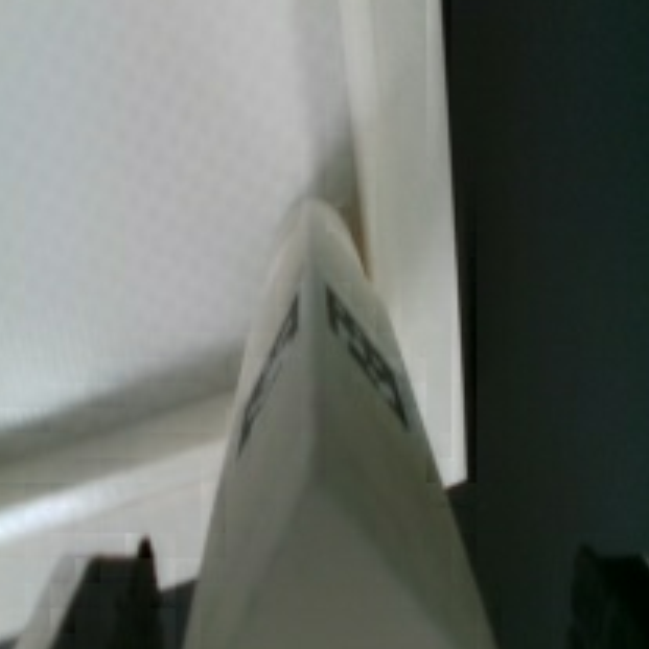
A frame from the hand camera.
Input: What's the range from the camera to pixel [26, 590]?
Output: 6.6 inches
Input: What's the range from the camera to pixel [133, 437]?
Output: 6.9 inches
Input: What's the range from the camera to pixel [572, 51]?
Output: 6.9 inches
